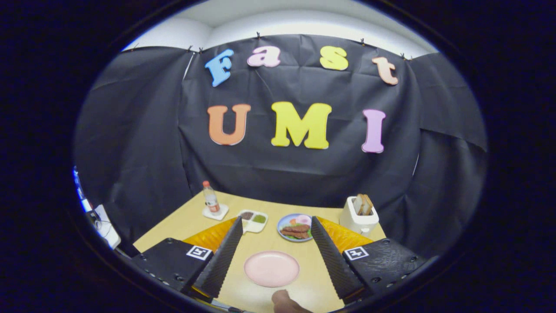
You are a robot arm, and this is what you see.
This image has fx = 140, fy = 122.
Looking through the camera, point [262, 130] is about 0.835 m away.
The light wood table near [191, 217] appears at a camera distance of 0.571 m.
The distance from the camera to point [207, 150] is 0.918 m.
Between point [226, 109] and point [199, 240], the object deeper in the scene is point [226, 109].
Relative to the camera, point [320, 173] sits at a depth of 0.844 m.
Measured in 3D, the distance from the light wood table near [191, 217] to point [199, 240] is 0.706 m.
